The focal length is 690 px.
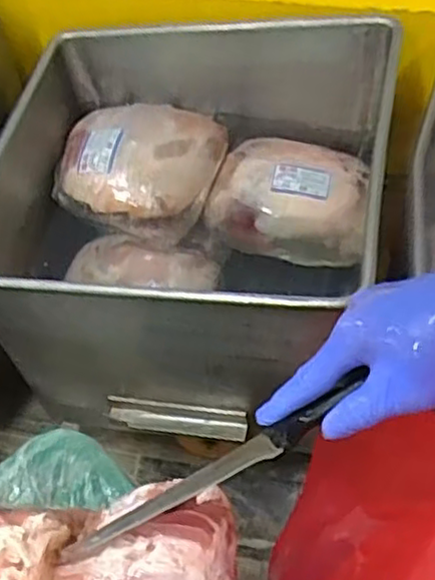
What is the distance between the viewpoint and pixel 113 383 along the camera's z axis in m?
1.232

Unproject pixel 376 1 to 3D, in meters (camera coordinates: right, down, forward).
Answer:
(0.314, -0.566, 1.536)

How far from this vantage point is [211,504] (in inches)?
21.27

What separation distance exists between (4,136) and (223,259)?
46.7 cm

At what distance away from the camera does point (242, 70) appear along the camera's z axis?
142.7 cm

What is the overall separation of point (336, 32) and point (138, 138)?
0.396 metres

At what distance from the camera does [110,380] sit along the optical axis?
1.227 metres

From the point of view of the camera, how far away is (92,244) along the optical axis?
4.409ft

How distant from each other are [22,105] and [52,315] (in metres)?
0.502

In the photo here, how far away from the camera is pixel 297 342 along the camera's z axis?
1030mm

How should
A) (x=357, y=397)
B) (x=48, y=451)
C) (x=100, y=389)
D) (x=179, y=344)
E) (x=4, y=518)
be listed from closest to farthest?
(x=357, y=397)
(x=4, y=518)
(x=48, y=451)
(x=179, y=344)
(x=100, y=389)

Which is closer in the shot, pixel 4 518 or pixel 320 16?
pixel 4 518

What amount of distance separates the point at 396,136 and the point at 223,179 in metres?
0.385

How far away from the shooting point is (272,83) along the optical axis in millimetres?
1439

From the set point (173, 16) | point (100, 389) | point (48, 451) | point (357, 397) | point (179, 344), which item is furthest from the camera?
point (173, 16)

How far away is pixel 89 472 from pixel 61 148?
0.837 metres

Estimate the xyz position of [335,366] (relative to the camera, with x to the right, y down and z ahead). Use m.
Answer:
(0.074, 0.049, 0.441)

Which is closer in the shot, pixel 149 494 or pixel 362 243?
pixel 149 494

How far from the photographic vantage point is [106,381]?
1.233 meters

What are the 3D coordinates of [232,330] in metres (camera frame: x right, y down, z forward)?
(0.020, 0.061, 1.019)

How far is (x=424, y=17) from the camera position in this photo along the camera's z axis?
4.471ft

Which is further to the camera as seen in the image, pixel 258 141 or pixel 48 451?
pixel 258 141

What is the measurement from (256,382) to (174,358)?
0.142 m
